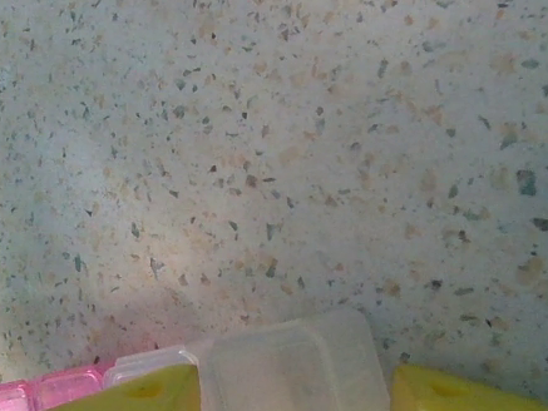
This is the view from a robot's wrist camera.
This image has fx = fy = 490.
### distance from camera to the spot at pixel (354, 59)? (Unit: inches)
4.0 in, roughly.

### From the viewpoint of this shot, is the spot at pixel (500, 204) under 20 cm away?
yes

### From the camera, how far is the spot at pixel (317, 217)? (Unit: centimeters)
It's roughly 10.7 cm from the lens.

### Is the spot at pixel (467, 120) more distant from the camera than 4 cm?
yes

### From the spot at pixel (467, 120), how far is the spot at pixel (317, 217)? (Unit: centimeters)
Roughly 3.6 cm in a straight line.

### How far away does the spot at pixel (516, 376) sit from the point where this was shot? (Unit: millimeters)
The spot at pixel (516, 376) sits about 86 mm away.

